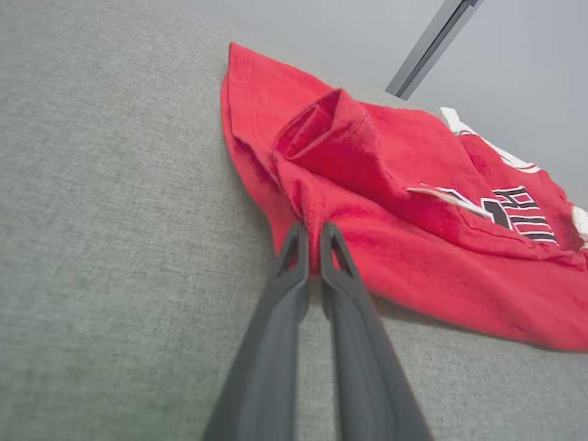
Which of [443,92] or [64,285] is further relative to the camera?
[443,92]

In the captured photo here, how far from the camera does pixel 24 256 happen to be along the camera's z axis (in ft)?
0.37

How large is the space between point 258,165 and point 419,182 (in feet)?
0.39

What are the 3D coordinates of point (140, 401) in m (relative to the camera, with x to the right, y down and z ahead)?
(-0.048, 0.057, 0.100)

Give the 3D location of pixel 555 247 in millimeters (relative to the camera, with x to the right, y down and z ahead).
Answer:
(210, 22, 222)

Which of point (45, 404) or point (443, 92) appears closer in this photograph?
point (45, 404)

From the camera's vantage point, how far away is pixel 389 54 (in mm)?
592

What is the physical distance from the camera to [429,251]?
6.21 inches

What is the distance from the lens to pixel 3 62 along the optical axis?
16.2 cm

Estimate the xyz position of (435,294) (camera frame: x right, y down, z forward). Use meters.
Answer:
(0.075, 0.039, 0.154)

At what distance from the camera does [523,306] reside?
0.544ft

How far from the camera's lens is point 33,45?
17.8cm

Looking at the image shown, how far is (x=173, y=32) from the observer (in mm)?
244

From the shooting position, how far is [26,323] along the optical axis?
0.10m

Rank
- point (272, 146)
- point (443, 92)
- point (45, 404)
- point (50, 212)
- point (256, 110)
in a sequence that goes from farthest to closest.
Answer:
point (443, 92) > point (256, 110) > point (272, 146) > point (50, 212) > point (45, 404)

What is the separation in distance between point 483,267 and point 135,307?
0.571 ft

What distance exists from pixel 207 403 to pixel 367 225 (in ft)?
0.33

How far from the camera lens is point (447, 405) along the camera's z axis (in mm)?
135

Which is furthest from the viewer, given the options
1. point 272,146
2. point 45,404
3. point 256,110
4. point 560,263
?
point 560,263

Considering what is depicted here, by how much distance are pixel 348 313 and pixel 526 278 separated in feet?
0.62

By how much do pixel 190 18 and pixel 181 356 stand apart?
0.29 m

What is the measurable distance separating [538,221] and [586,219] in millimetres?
70

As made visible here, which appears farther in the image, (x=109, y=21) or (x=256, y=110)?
(x=109, y=21)
